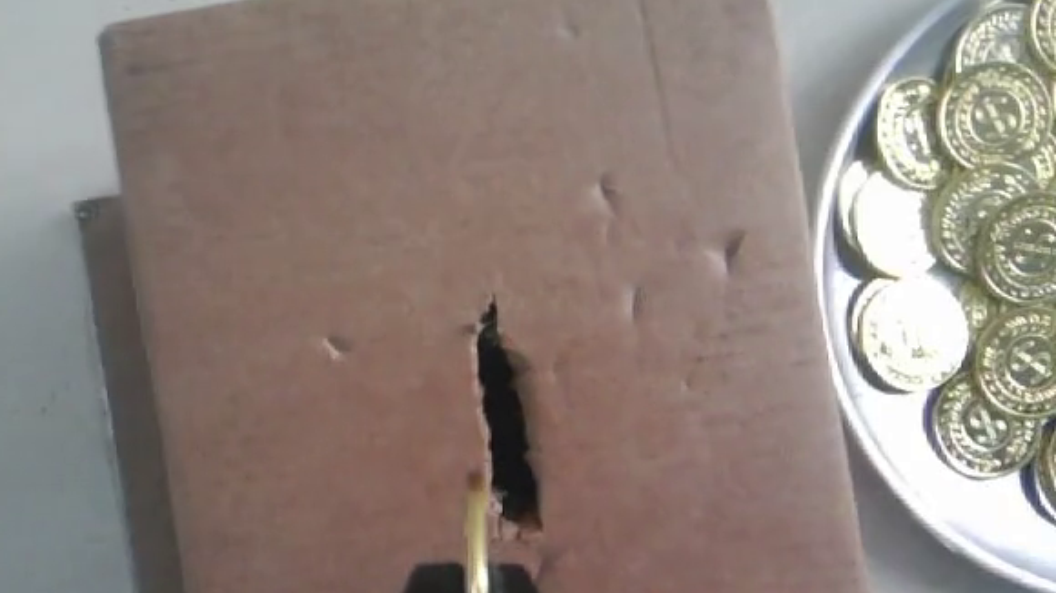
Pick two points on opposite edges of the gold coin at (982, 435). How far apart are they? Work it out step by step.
Actual size ≈ 3.4 cm
Edges: (934, 405), (1026, 464)
Size in pixels = √((1026 − 934)² + (464 − 405)²) = 109 px
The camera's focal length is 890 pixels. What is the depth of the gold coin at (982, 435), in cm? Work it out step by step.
Depth = focal length × actual size ÷ size in pixels = 890 × 3.4 ÷ 109 = 27.8 cm
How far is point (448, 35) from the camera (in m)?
0.18
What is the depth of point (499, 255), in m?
0.18
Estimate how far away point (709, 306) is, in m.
0.18
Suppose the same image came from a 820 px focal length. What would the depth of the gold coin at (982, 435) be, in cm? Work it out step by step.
Depth = focal length × actual size ÷ size in pixels = 820 × 3.4 ÷ 109 = 25.6 cm
